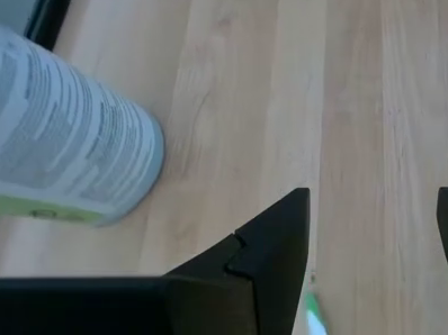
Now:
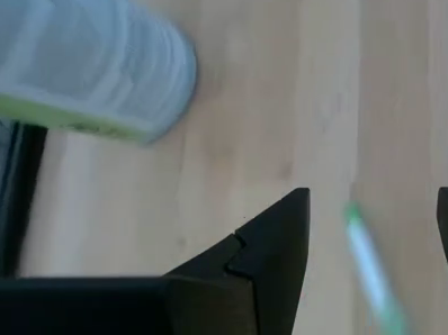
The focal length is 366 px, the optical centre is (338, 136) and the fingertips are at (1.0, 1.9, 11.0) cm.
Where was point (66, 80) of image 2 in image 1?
[29, 170]
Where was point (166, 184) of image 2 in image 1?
[122, 269]
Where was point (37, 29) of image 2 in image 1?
[9, 125]
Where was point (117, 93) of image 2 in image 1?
[81, 180]
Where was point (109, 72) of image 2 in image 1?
[76, 160]
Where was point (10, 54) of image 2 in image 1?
out of view
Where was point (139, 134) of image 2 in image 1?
[97, 217]
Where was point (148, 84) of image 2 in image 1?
[113, 169]
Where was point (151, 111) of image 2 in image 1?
[114, 195]
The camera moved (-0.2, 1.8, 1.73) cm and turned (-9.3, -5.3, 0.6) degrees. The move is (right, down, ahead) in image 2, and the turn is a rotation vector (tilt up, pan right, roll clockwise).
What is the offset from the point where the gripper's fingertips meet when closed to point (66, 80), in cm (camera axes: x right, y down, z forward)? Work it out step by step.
Match in image 1: (29, 170)
Lens distortion: small
Corrected for the turn = (29, 170) rotated by (9.3, 5.3, -0.6) degrees = (84, 113)
Parallax in y = 113 - 80 = 33 px
Pixels from centre = 113 - 136 = -23 px
Depth = (focal length × move down - pixels from centre × move ahead) / parallax = (366 × 1.8 - (-23) × 1.73) / 33 = (658.8 - (-39.79)) / 33 = 698.59 / 33 = 21.2 cm
Right of the camera ≈ -16.0 cm
Down from the camera ≈ -3.3 cm
From the fingertips = (right, down, depth) - fingertips = (-16.0, -3.3, 21.2) - (1.0, 1.9, 11.0) = (-17.0, -5.2, 10.2) cm
Between the fingers? no
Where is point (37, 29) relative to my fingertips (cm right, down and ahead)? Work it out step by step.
Match in image 1: (9, 125)
Lens distortion: small
Corrected for the turn = (9, 125) rotated by (9.3, 5.3, -0.6) degrees = (61, 71)
Parallax in y = 71 - 29 = 42 px
Pixels from centre = 71 - 136 = -65 px
Depth = (focal length × move down - pixels from centre × move ahead) / parallax = (366 × 1.8 - (-65) × 1.73) / 42 = (658.8 - (-112.45)) / 42 = 771.25 / 42 = 18.4 cm
Right of the camera ≈ -15.4 cm
Down from the camera ≈ -5.5 cm
From the fingertips = (right, down, depth) - fingertips = (-15.4, -5.5, 18.4) - (1.0, 1.9, 11.0) = (-16.4, -7.4, 7.4) cm
Between the fingers? no
